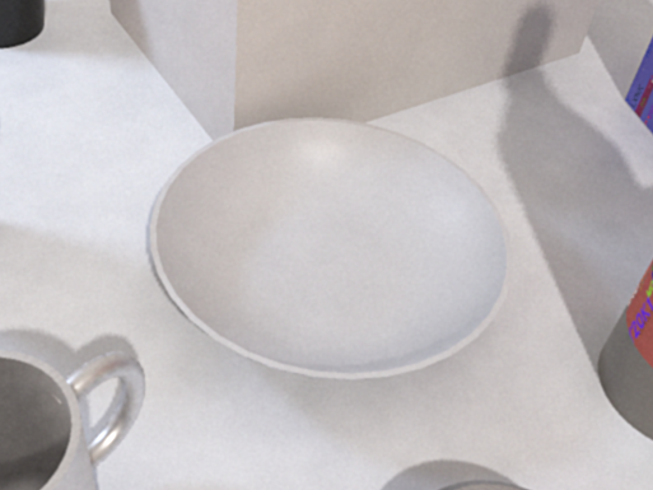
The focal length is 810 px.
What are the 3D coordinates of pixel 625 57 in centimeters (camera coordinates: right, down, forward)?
(22.8, -14.3, 63.4)

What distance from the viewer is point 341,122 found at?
1.576 ft

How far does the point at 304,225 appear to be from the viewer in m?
0.466

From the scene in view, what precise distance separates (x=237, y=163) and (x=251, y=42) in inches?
2.71

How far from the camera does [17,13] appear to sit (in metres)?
0.548

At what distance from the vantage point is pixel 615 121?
57.4cm

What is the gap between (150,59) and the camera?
22.31 inches

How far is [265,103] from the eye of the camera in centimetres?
48.1

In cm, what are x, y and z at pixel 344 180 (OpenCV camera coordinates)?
(1.0, -3.9, 48.2)

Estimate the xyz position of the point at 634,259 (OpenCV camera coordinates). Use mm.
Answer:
(177, 8, 481)

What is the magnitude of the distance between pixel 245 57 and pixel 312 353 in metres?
0.169

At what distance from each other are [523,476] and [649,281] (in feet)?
0.341

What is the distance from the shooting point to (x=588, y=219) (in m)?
0.500

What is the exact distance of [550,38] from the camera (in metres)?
0.599

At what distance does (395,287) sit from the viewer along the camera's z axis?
1.445ft

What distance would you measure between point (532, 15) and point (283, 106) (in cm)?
20.0
